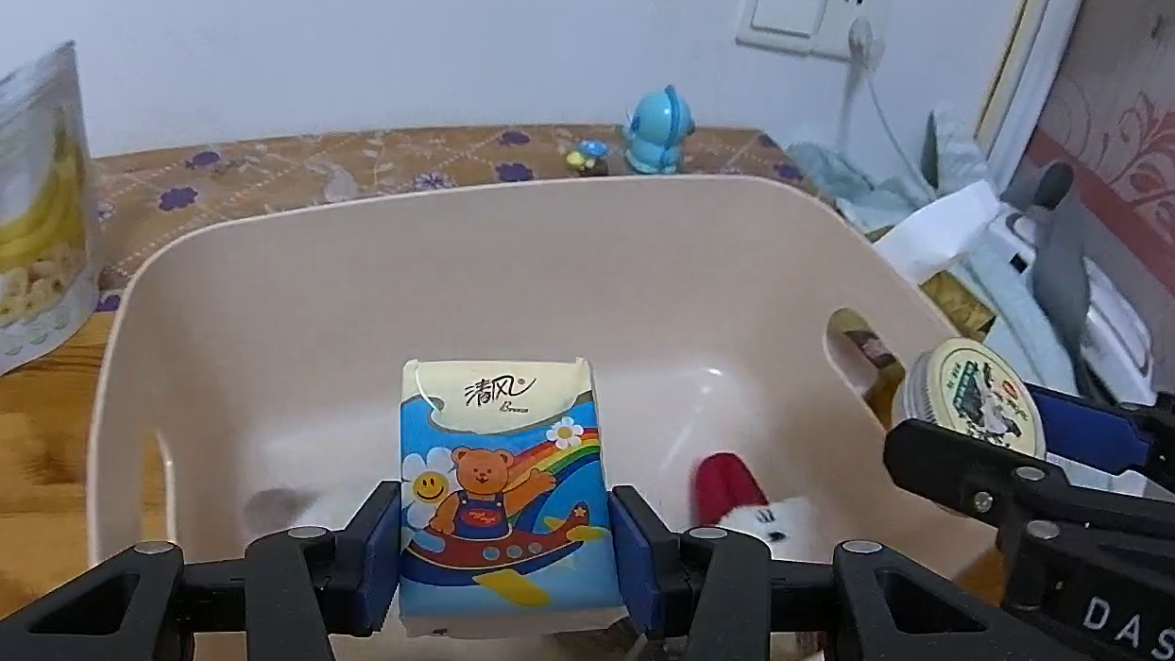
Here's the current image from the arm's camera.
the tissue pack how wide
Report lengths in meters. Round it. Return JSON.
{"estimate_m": 0.04}
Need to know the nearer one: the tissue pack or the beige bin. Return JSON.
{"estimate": "tissue pack"}
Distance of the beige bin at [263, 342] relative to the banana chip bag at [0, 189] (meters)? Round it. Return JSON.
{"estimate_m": 0.17}
